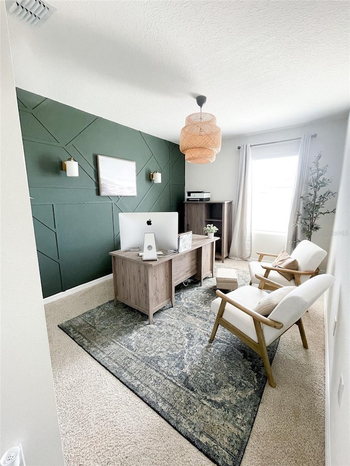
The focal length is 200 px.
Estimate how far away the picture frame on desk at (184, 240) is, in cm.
260.2
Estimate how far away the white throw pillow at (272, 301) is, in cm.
160.4
